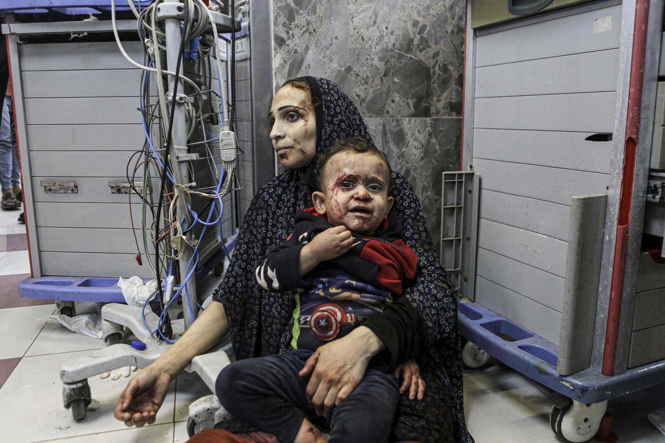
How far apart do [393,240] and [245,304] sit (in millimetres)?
521

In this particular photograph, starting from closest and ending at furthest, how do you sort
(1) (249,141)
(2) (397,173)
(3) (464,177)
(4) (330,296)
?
(4) (330,296) → (2) (397,173) → (3) (464,177) → (1) (249,141)

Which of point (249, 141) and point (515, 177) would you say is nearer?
point (515, 177)

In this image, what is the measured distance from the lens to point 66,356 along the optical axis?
6.85 ft

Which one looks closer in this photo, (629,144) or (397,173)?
(629,144)

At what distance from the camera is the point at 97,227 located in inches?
91.9

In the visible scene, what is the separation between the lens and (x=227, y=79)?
2.80 metres

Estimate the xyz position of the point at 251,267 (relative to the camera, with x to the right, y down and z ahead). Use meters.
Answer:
(-0.25, 0.14, 1.60)

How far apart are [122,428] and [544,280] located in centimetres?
142

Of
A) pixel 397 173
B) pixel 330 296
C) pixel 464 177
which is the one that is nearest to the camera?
pixel 330 296

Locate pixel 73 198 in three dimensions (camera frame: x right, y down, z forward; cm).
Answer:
(-115, -10, 232)

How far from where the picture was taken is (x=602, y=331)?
4.79ft

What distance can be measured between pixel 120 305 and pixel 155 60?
39.2 inches

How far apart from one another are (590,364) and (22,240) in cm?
387

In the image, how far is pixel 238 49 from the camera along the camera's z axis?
7.63 ft

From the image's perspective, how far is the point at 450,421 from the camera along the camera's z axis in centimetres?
126

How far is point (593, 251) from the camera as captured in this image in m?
1.41

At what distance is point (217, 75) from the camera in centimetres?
270

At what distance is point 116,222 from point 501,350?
1.69m

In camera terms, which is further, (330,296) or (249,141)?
(249,141)

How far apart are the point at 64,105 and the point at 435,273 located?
1755mm

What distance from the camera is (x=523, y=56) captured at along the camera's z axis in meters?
1.70

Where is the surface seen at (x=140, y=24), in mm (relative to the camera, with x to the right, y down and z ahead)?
(-611, -625, 1660)
